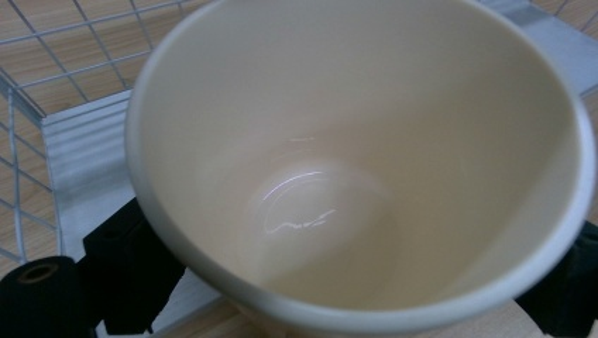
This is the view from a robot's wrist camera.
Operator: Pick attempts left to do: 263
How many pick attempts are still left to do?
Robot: There are 263 pick attempts left to do.
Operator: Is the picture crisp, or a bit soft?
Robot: It's a bit soft, with fine detail looking slightly blurred.
Operator: camera to point [192, 303] distance pls
Use a full sentence.
Robot: Measured from the camera, point [192, 303] is 0.137 m away.
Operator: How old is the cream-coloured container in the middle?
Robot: I can't tell its age from a photo.
Operator: depth from camera for point [263, 249]
Use a full sentence.
Robot: The estimated depth of point [263, 249] from the camera is 0.119 m.
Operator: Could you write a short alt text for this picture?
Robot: A view down into a cream-coloured cup, with black gripper parts at the lower edges and a white wire rack behind it.
Operator: Point [468, 102] — depth? Use a full sentence.
Robot: The distance from the camera to point [468, 102] is 0.090 m.
Operator: does the camera sit more than 0.26 m from the cup @ [353, 175]
Answer yes or no.
Robot: No
